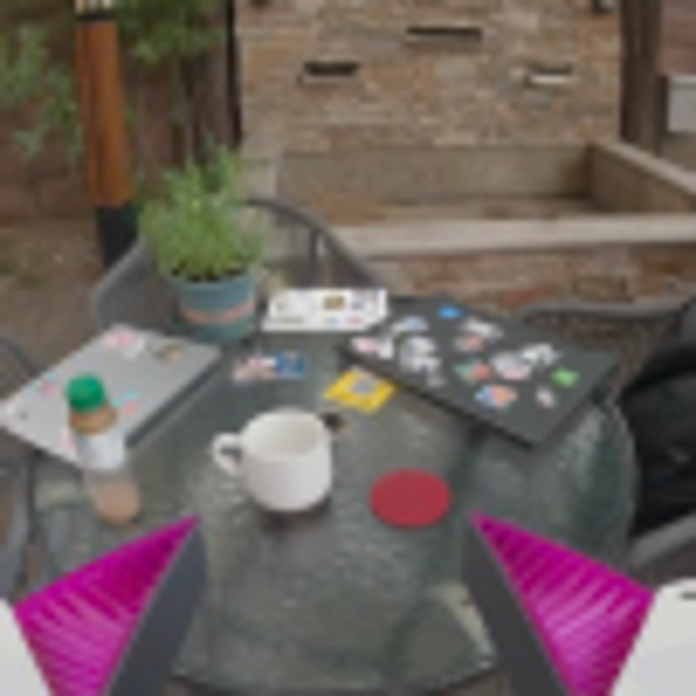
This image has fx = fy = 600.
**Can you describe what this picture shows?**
An outdoor glass-topped table holds a white mug, a bottle with a green cap, a potted plant, two sticker-covered laptops and a red disc, with a gripper's magenta fingers in the foreground.

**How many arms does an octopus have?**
An octopus has eight arms.

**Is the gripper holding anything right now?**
No, the gripper is open and isn't holding anything.

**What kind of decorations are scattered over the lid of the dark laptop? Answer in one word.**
Stickers

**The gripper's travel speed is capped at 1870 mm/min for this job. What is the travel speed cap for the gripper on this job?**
The travel speed is capped at 1870 mm/min.

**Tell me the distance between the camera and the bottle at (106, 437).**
In camera coordinates, the bottle at (106, 437) has a depth of 0.573 m.

